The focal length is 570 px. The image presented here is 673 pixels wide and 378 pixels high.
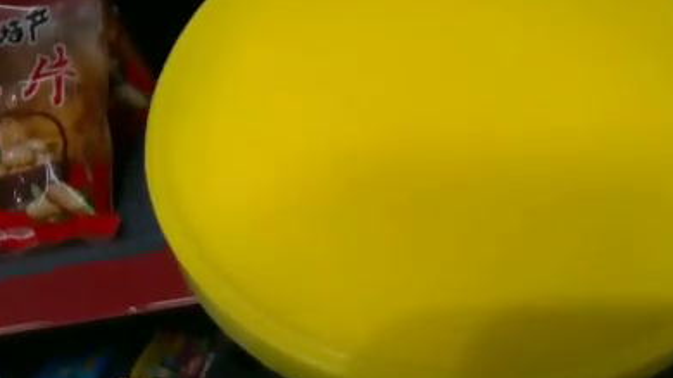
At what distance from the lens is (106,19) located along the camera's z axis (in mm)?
506

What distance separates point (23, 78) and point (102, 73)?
0.057 metres

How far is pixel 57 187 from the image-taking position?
0.418 meters

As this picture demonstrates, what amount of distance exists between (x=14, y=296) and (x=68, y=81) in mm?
163

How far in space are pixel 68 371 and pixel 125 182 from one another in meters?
0.528

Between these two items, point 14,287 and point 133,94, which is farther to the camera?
point 133,94

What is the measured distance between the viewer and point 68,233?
416mm

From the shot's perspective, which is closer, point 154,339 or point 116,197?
point 116,197

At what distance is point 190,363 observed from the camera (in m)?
0.814

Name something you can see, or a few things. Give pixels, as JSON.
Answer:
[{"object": "chips can", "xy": [463, 152]}]

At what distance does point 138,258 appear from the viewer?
0.388 metres

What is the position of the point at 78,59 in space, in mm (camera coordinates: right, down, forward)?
(-200, -100, 464)

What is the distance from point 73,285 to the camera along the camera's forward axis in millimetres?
403

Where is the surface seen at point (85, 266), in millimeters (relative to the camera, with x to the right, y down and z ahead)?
(-171, 54, 399)

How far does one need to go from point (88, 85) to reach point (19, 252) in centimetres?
13.8

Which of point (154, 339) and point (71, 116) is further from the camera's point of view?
point (154, 339)

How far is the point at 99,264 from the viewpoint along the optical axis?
0.397 metres

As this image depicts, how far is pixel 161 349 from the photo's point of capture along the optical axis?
0.843 metres
